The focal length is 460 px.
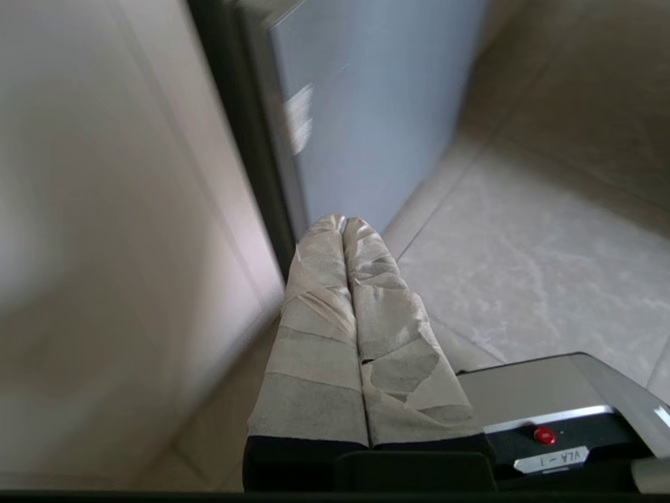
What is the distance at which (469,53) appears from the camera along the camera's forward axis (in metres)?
1.004

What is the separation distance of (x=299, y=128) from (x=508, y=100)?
1.038 metres

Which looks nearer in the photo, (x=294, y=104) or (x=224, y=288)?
(x=294, y=104)

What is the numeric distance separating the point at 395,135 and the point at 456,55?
0.222 meters

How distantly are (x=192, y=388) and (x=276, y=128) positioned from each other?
1.990ft

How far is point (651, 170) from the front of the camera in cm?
127.6

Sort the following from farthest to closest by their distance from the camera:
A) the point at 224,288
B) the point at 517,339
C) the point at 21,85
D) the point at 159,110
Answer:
the point at 517,339 > the point at 224,288 > the point at 159,110 > the point at 21,85

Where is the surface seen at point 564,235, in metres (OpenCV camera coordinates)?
(0.572, -0.041, 1.199)

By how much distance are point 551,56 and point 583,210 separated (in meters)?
0.549

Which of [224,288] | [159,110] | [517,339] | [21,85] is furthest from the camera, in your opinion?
[517,339]

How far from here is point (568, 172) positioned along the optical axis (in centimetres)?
127.9

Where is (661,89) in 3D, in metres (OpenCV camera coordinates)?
(0.936, -0.467, 1.395)

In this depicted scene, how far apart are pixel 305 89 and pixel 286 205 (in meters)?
0.244

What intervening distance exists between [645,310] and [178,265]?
1055 mm

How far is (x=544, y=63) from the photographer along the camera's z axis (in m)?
1.452

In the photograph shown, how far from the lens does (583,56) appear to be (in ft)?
4.795

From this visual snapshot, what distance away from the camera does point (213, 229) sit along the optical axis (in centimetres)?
66.1

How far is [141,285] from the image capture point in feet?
1.895

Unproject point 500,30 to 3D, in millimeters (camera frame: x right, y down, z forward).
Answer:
(501, -678, 1453)

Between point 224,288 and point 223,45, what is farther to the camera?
point 224,288

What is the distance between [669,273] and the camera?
45.10 inches

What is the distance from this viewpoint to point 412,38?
70.4cm

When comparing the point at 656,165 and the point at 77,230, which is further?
the point at 656,165
